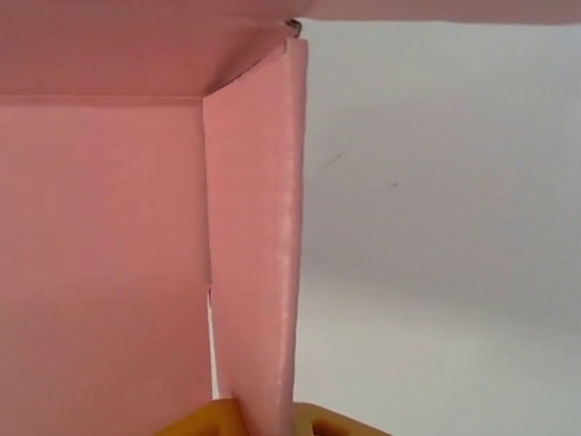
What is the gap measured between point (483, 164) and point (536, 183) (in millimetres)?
30

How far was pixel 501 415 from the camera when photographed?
0.27 metres

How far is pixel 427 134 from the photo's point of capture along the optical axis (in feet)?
1.12

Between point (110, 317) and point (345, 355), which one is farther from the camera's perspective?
point (345, 355)

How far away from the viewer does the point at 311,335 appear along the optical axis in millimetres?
295

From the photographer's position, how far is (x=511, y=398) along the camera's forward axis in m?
0.27

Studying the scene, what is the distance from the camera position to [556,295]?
28.7 centimetres

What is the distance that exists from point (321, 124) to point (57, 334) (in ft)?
0.82

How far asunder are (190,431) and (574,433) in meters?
0.24

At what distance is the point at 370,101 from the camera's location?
35.8 centimetres

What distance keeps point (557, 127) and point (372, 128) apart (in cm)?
10.6

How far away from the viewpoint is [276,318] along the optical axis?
0.252 ft

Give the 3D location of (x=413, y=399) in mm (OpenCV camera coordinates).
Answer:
(60, 89, 274)

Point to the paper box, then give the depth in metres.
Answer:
(22,284), 0.131 metres

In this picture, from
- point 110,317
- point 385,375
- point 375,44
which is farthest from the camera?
point 375,44

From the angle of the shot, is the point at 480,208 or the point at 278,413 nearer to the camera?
the point at 278,413

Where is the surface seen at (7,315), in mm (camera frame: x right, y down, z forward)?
(-69, 24, 131)

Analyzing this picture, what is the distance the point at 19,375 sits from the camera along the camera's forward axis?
13.4 cm
